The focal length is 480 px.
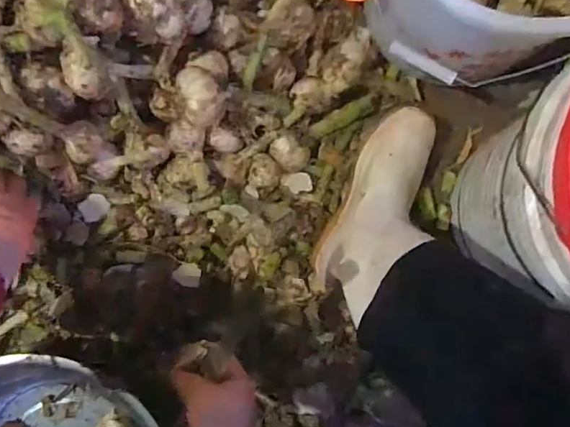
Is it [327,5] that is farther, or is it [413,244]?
[327,5]

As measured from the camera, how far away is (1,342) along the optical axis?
578 mm

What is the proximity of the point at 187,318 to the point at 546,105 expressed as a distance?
43.7cm

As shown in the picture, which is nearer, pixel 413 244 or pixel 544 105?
pixel 544 105

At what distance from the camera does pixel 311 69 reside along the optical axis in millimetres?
634

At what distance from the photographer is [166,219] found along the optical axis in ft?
1.936

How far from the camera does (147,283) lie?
0.586 metres

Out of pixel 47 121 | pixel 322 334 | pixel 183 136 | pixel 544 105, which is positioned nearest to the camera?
pixel 544 105

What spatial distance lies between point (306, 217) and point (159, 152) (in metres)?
0.202

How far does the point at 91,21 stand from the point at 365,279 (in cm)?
37.3

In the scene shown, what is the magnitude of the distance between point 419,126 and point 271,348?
32.8 cm

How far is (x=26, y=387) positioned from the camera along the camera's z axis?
22.93 inches

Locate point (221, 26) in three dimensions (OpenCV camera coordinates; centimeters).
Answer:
(-7.4, -20.7, 56.7)

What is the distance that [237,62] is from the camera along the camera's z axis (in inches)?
22.68

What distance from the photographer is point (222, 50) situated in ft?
1.871

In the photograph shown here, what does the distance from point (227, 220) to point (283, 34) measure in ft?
0.764

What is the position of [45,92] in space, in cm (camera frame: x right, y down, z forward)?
(-24.4, -12.2, 48.6)

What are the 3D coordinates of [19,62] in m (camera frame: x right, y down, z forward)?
(-0.265, -0.149, 0.475)

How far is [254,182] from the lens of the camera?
23.39 inches

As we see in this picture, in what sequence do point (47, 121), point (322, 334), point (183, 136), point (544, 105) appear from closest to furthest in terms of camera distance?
1. point (544, 105)
2. point (47, 121)
3. point (183, 136)
4. point (322, 334)

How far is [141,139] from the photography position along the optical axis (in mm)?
564

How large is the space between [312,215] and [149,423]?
0.323m

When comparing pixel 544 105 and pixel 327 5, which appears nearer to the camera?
pixel 544 105
